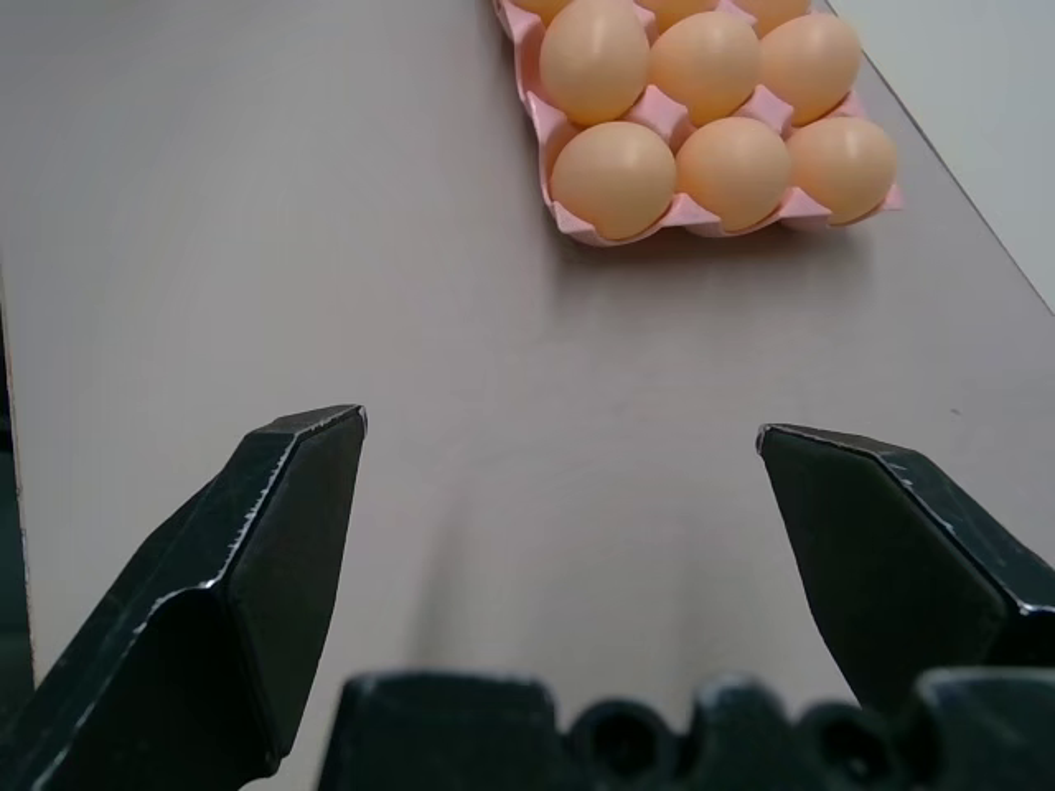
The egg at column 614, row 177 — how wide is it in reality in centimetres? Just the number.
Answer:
4.2
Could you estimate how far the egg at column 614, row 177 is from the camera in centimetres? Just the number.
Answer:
21.5
